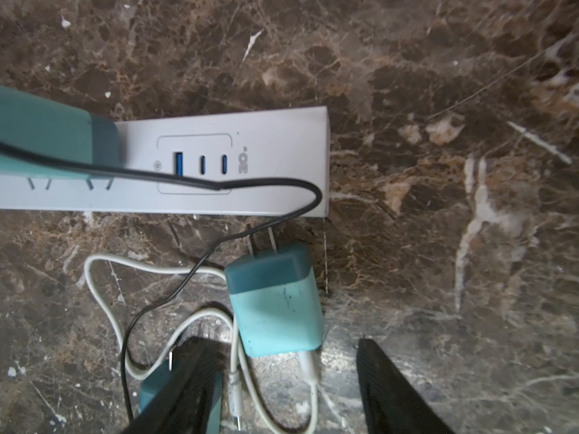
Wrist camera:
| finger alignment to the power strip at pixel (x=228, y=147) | 0.027 m to the left, 0.065 m up |
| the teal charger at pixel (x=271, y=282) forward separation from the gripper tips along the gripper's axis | 0.027 m |
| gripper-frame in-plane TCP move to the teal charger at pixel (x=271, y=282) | 0.008 m to the left, 0.010 m up |
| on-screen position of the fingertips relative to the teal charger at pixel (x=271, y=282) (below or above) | below |
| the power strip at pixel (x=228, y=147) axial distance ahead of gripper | 0.048 m |
